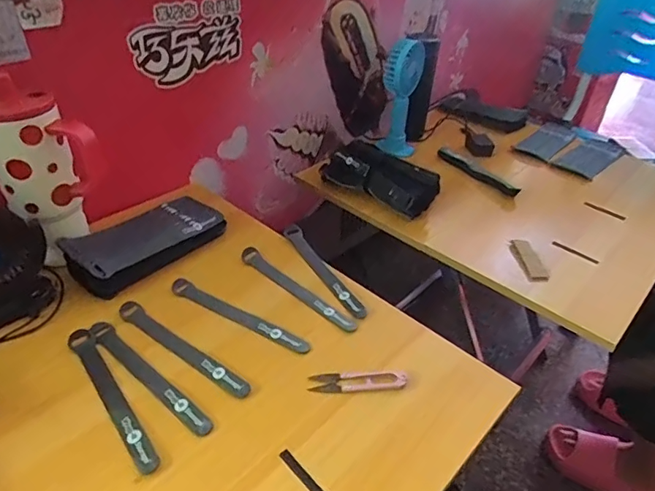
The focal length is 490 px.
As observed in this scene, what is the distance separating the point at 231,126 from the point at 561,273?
87.2 centimetres

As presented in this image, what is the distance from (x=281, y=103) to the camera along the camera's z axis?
87.2 cm

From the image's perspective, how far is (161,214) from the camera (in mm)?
692

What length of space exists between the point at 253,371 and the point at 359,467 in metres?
0.148

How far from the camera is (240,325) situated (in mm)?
573

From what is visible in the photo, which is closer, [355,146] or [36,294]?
[36,294]

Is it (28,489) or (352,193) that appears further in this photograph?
(352,193)

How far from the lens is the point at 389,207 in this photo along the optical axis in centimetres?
85.3

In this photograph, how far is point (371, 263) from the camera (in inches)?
55.37

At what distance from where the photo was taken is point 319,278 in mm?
646

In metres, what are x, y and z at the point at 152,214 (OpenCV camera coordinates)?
(-0.250, -0.044, 0.694)

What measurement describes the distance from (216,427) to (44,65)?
47.2 cm

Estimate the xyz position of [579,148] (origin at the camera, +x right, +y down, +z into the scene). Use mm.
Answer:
(633, -243, 1219)

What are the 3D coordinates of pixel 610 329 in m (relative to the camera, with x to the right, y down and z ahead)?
(0.739, 0.221, 1.269)

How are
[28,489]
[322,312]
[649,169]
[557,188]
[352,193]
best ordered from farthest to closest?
[649,169], [557,188], [352,193], [322,312], [28,489]

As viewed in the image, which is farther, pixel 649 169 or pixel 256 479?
pixel 649 169

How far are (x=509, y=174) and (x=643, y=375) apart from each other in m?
0.487

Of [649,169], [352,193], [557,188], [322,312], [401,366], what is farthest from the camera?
[649,169]

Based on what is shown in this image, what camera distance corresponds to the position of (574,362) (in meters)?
1.325

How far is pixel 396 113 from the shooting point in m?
0.979

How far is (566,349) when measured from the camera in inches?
51.81

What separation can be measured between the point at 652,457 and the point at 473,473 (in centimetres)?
36.6

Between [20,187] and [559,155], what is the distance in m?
1.198
